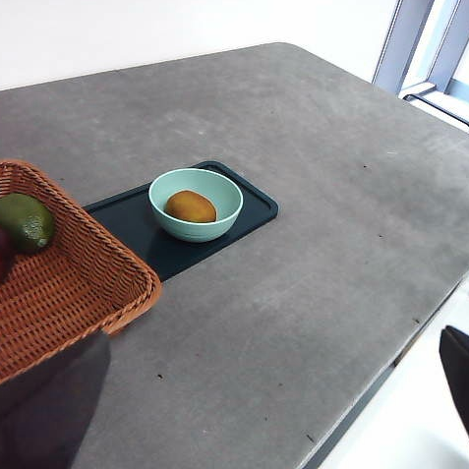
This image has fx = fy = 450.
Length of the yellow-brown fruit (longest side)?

It measures roughly 6.5 centimetres.

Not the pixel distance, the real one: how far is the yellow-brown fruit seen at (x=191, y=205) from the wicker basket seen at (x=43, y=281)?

I'd say 18.9 centimetres.

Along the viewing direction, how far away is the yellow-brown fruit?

About 57.4 centimetres.

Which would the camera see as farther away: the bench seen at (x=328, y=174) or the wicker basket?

That's the bench.

